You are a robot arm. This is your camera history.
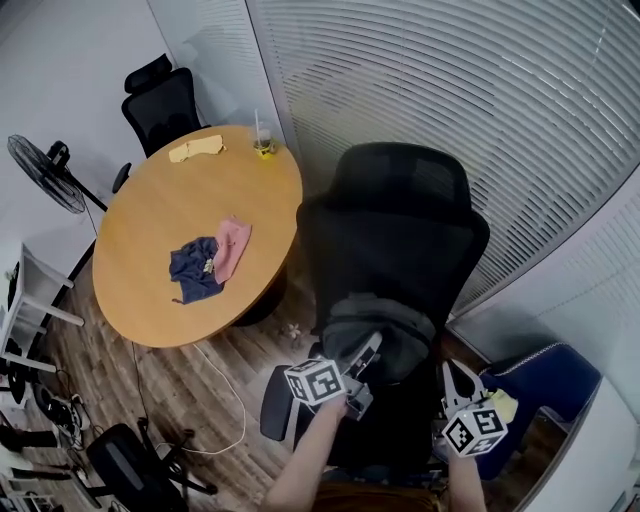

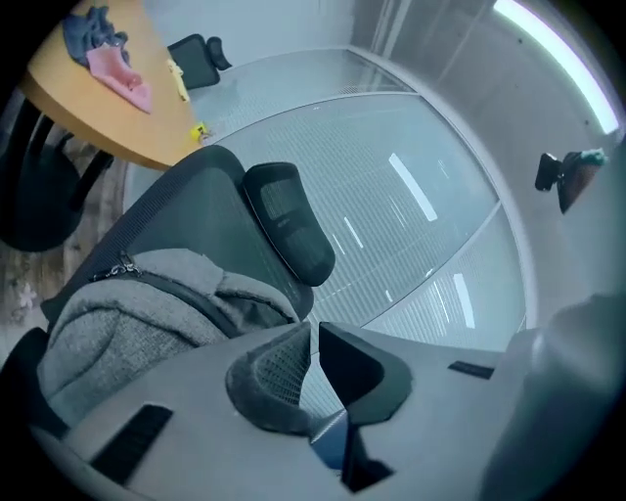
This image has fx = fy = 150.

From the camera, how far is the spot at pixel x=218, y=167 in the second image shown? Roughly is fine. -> 250 mm
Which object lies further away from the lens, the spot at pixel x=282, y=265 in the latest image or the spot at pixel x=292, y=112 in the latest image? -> the spot at pixel x=292, y=112 in the latest image
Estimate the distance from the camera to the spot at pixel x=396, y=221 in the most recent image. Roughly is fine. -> 568 mm
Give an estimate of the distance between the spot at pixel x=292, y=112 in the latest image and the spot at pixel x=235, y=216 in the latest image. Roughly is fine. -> 734 mm
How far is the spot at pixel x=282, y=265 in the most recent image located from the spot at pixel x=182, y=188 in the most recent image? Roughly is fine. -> 285 mm
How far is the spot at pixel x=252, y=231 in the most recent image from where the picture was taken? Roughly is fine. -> 321 mm
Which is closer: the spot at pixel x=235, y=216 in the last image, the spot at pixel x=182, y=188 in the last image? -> the spot at pixel x=182, y=188 in the last image
